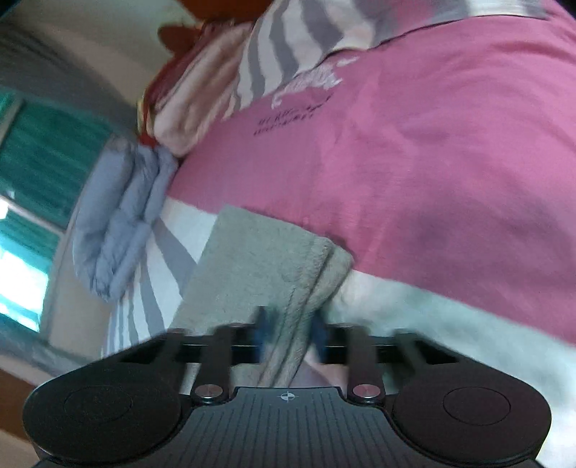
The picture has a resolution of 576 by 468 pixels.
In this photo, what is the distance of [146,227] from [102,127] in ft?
3.681

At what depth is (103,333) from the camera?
138.9cm

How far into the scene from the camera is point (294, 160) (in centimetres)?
27.2

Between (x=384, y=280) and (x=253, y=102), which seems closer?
(x=384, y=280)

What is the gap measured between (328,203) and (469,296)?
127 mm

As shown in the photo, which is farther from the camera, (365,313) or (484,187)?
(365,313)

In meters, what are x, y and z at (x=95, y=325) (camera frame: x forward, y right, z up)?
(1.361, -1.218, -0.523)

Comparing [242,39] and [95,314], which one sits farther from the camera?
[95,314]

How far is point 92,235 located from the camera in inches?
27.04

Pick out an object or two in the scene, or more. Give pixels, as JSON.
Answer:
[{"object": "pants", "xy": [259, 259]}]

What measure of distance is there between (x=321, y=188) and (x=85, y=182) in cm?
168.7

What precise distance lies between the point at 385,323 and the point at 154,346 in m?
0.105

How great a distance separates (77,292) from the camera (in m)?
1.299

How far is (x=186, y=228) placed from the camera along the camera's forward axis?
477 millimetres

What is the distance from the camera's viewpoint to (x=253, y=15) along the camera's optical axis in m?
0.645

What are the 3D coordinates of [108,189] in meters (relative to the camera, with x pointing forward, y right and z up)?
(0.680, -0.536, 0.169)

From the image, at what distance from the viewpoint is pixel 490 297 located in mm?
86

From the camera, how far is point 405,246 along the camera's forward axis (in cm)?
13.3
